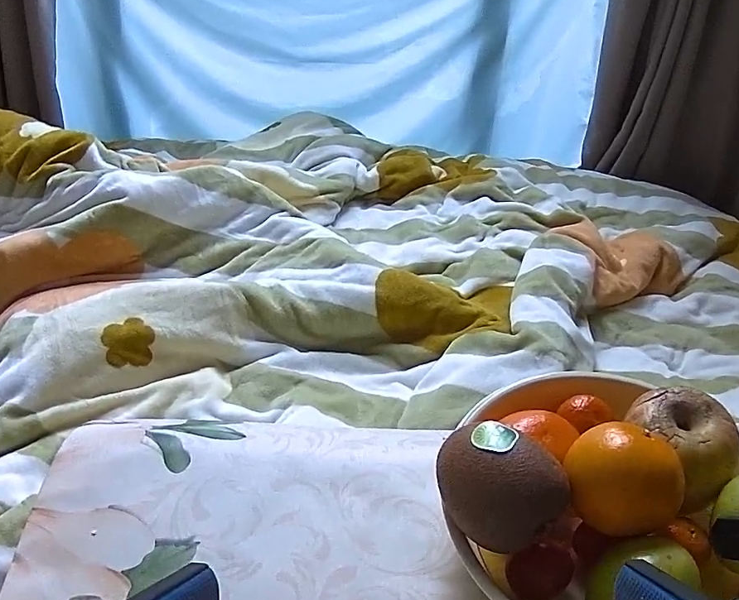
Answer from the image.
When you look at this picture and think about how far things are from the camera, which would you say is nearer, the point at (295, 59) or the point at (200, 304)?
the point at (200, 304)
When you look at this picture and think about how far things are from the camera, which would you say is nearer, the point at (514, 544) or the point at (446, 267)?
the point at (514, 544)
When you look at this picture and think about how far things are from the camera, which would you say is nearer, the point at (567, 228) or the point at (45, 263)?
the point at (45, 263)
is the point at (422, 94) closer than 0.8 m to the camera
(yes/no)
no
